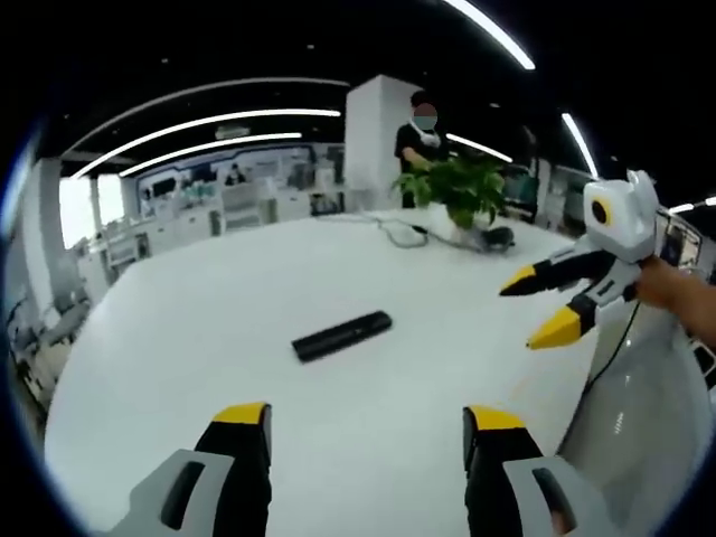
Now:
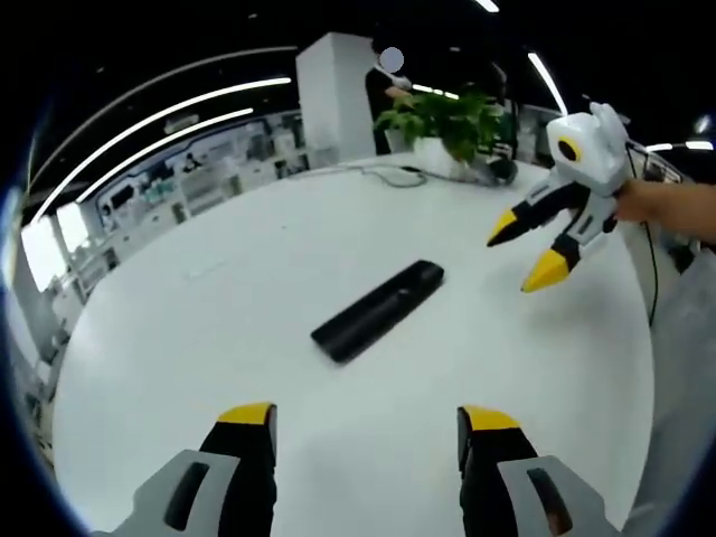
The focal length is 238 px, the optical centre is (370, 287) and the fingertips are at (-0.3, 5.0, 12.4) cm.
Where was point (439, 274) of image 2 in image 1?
[389, 323]
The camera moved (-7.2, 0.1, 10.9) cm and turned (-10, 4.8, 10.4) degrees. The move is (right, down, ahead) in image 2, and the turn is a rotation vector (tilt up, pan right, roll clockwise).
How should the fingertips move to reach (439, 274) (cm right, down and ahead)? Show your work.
Match in image 1: (389, 323)
Lens distortion: small
Without the rotation = (389, 323) rotated by (10, -4.8, -10.4) degrees = (371, 279)
Disparity in x = 371 - 439 = -68 px
Pixels from centre = 371 - 370 = 1 px
Depth = (focal length * move right - pixels from centre * move ahead) / disparity = (238 * (-7.2) - 1 * 10.9) / (-68) = (-1713.6 - 10.9) / (-68) = -1724.5 / (-68) = 25.4 cm
Right of the camera ≈ 7.6 cm
Down from the camera ≈ -1.4 cm
Offset = (right, down, depth) - fingertips = (7.6, -1.4, 25.4) - (-0.3, 5.0, 12.4) = (7.9, -6.4, 13.0) cm
Between the fingers? no
